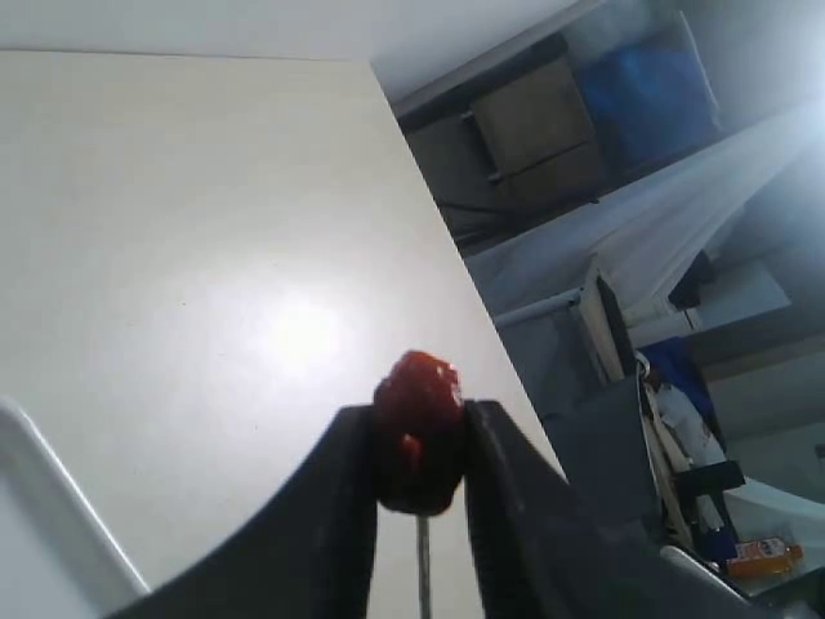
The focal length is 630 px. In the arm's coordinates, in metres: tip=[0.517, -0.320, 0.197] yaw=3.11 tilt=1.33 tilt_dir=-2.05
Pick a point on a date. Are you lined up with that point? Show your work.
Date: at (419, 410)
Going straight down, the gripper lands at: (419, 449)
Offset right in the picture ≈ -0.011 m
Offset up in the picture ≈ 0.002 m
Picture right, in the arm's axes = (cos(yaw), sin(yaw)) = (cos(3.11), sin(3.11)) = (-1.000, 0.032)
Picture up, in the arm's axes = (-sin(yaw), cos(yaw)) = (-0.032, -1.000)
Move = offset right × picture right + offset up × picture up = -0.011 × (-1.000, 0.032) + 0.002 × (-0.032, -1.000) = (0.011, -0.002) m
Target = tip + move = (0.517, -0.320) + (0.011, -0.002) = (0.528, -0.322) m
Length of the move = √(0.011² + (-0.002)²) = 0.011 m
Lined up (within 0.02 m)? 0.011 < 0.02, so yes
